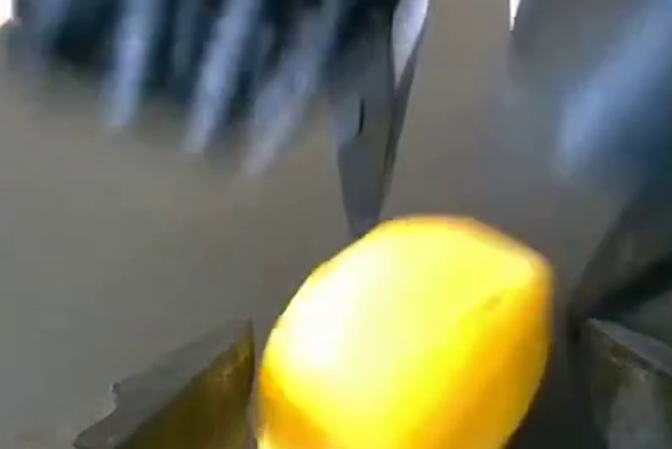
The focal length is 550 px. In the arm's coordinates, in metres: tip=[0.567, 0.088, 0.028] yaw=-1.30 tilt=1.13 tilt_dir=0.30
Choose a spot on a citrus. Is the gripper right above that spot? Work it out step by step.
Citrus: pixel (400, 366)
Where the gripper would land: (421, 341)
Error right in the image ≈ -0.005 m
Error up in the image ≈ -0.016 m
Image right, in the arm's axes = (cos(yaw), sin(yaw)) = (cos(-1.30), sin(-1.30)) = (0.267, -0.964)
Image up, in the arm's axes = (-sin(yaw), cos(yaw)) = (0.964, 0.267)
Move = error right * image right + error up * image up = -0.005 * (0.267, -0.964) + (-0.016) * (0.964, 0.267) = (-0.017, 0.001) m
Target = tip + move = (0.567, 0.088) + (-0.017, 0.001) = (0.550, 0.089) m
Distance to move = sqrt((-0.017)^2 + 0.001^2) = 0.017 m
Lined up (within 0.02 m)? 0.017 < 0.02, so yes
